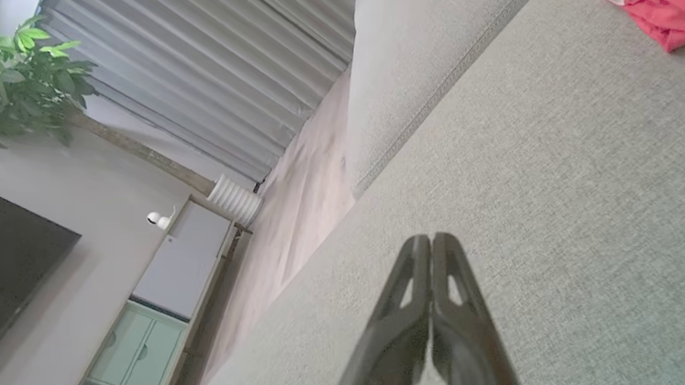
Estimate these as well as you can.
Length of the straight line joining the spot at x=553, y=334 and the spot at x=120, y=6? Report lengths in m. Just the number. 4.16
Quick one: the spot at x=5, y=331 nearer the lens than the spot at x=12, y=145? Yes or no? Yes.
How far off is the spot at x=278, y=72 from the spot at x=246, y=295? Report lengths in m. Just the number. 2.05
